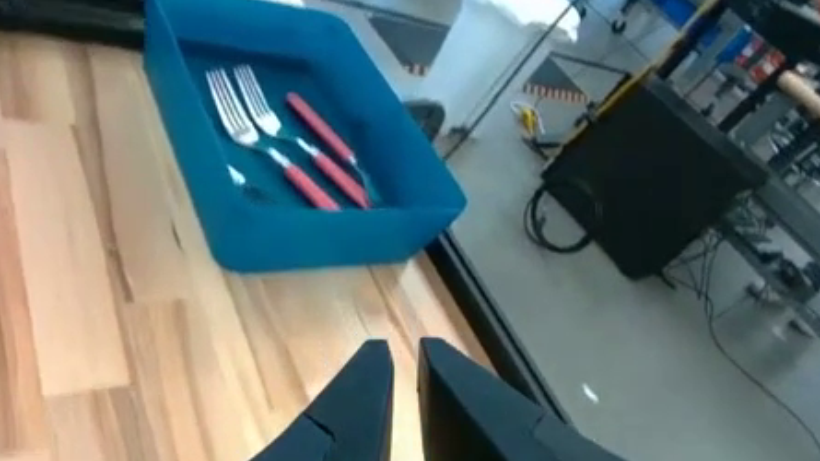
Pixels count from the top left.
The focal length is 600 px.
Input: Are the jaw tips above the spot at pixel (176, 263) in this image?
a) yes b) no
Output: b
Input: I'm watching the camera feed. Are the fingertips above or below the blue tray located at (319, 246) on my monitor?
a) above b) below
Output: b
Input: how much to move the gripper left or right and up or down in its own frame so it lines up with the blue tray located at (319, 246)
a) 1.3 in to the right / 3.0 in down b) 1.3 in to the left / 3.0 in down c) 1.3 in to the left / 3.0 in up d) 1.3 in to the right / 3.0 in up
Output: b
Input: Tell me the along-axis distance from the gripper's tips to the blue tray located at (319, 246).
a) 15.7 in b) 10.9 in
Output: b
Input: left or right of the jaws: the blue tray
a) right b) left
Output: b
